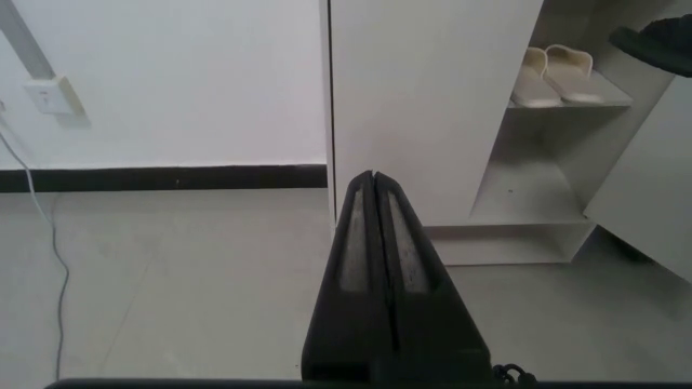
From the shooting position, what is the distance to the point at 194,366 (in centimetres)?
68.6

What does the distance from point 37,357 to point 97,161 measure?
0.48 metres

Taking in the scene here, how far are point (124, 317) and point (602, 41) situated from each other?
1117mm

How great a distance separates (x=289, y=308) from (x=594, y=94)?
2.280ft

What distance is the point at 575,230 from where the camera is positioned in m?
0.78

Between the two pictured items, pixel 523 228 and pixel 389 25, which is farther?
pixel 523 228

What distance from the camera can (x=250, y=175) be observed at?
0.97 m

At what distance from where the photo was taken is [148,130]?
0.88 meters

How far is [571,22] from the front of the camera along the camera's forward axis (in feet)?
2.42

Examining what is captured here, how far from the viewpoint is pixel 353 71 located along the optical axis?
0.47 m

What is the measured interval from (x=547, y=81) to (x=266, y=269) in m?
0.70

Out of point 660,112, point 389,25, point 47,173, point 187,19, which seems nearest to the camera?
point 389,25

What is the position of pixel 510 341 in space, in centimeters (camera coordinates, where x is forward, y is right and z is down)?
(71.7, 33.8, 29.2)

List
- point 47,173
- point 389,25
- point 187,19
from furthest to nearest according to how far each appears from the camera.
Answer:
point 47,173, point 187,19, point 389,25

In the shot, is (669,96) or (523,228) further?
(523,228)

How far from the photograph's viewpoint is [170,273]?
815 mm

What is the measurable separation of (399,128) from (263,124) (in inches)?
17.63

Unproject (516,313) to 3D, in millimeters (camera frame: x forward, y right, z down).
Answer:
(757, 368, 248)

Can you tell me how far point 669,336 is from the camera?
73.3 centimetres

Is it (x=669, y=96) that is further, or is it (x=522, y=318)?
(x=522, y=318)

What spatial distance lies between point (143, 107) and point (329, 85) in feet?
1.93

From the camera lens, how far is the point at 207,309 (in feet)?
2.47

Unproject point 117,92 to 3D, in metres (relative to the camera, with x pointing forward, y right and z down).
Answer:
(0.806, -0.519, -0.243)
